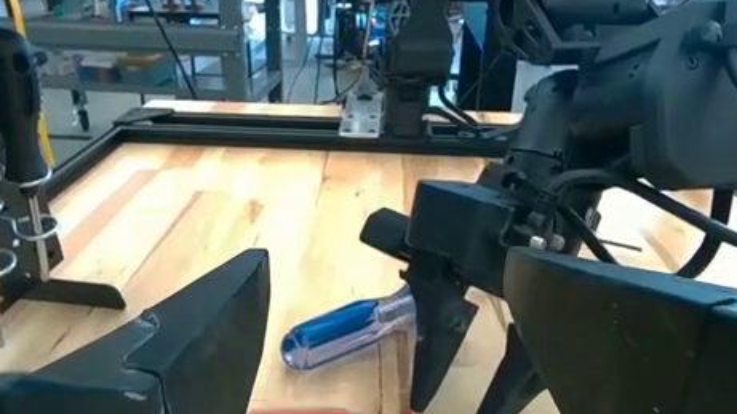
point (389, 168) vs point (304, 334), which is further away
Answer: point (389, 168)
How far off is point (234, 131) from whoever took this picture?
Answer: approx. 65.9 cm
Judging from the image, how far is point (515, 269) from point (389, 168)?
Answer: approx. 50.2 cm
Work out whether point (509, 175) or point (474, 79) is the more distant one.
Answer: point (474, 79)
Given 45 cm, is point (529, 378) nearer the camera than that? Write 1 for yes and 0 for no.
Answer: 1
